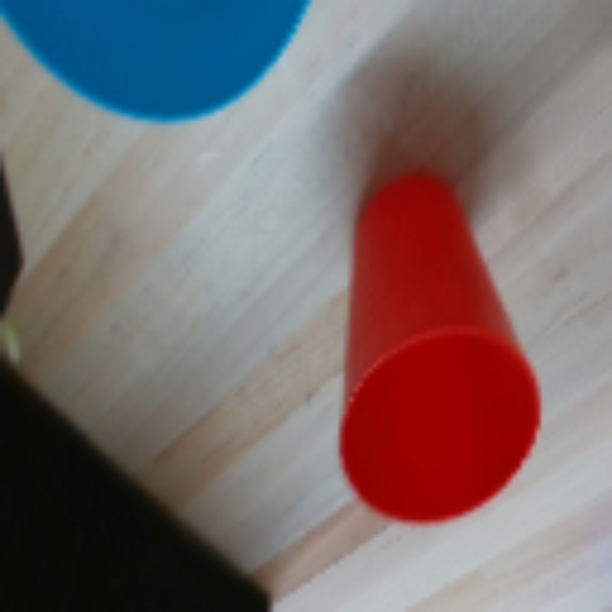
(1) Depth of the bowl located at (155, 54) from the viewer, in centimeters?
Solution: 20.5
(2) In this picture, how far from the camera is the red cup located at (437, 360), in centimeters?
Solution: 26.6
(3) Not the pixel distance, the real one: how far is the bowl located at (155, 54) from the red cup located at (437, 360), in centimeters?
Solution: 15.2
